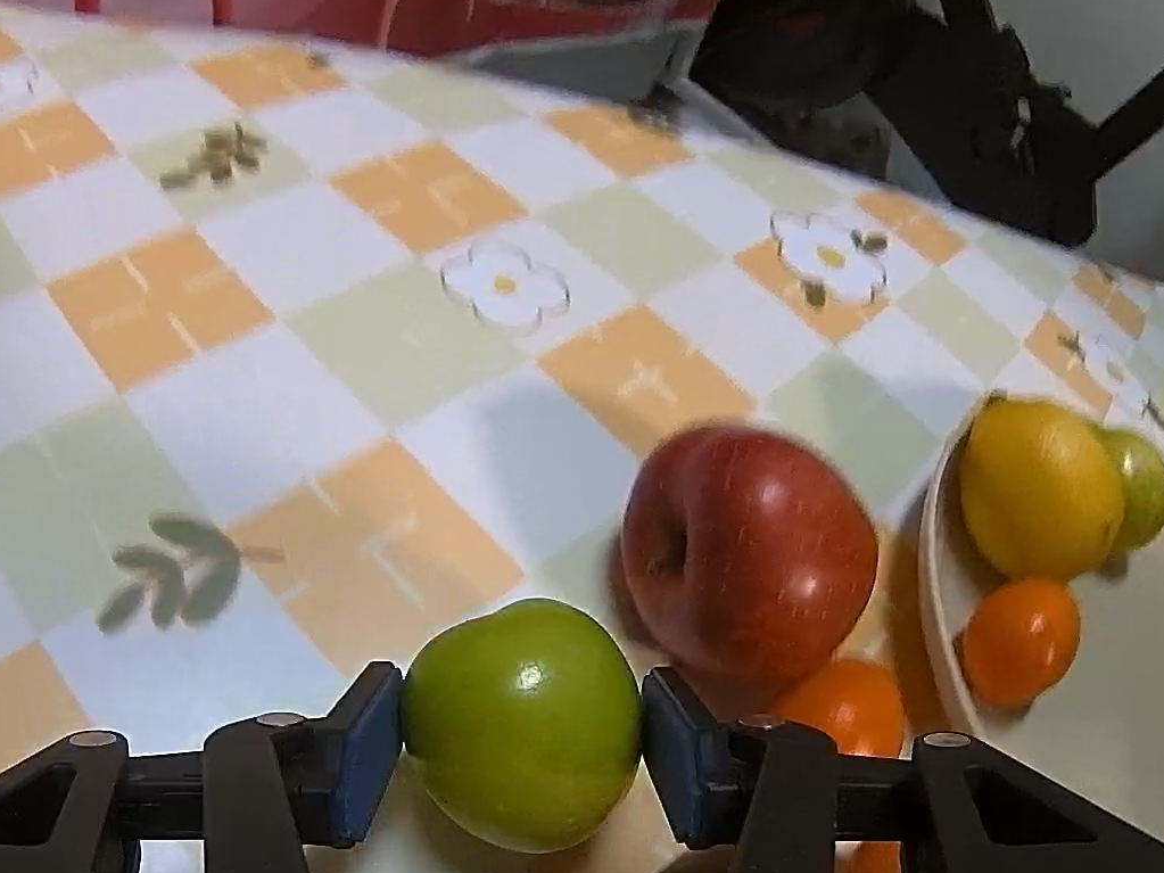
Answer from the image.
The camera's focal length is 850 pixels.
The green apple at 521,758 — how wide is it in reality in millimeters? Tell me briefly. Looks like 40 millimeters.
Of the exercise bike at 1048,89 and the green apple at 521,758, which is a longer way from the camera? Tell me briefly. The exercise bike.
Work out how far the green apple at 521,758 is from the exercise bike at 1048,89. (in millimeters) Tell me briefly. About 1062 millimeters apart.
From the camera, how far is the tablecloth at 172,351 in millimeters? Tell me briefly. Maybe 236 millimeters.
